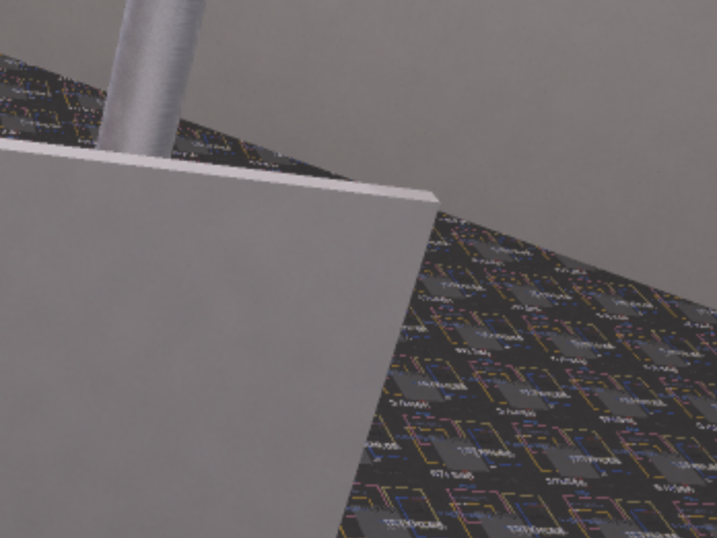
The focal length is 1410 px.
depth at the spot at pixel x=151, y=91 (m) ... 1.2
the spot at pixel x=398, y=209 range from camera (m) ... 1.1
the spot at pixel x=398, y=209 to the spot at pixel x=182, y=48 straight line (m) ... 0.3
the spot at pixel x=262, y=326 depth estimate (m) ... 1.1
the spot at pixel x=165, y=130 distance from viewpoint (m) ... 1.3
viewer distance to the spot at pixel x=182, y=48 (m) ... 1.2
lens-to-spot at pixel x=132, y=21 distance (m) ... 1.2
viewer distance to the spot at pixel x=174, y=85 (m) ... 1.2
